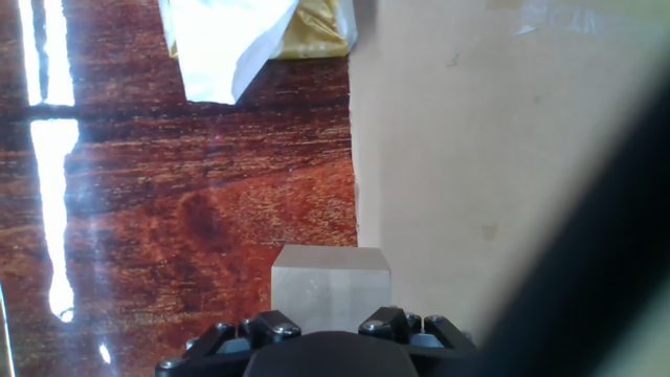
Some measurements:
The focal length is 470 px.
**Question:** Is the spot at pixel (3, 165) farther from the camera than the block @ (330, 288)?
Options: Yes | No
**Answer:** Yes

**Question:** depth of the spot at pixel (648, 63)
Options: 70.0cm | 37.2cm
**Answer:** 37.2cm

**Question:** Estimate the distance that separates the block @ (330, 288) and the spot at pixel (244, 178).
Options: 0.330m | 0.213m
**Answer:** 0.213m

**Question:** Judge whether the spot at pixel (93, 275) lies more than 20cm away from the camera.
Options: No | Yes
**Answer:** Yes

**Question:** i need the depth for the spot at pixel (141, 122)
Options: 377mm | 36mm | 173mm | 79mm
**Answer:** 377mm

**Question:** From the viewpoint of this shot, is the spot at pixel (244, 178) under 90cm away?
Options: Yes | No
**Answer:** Yes

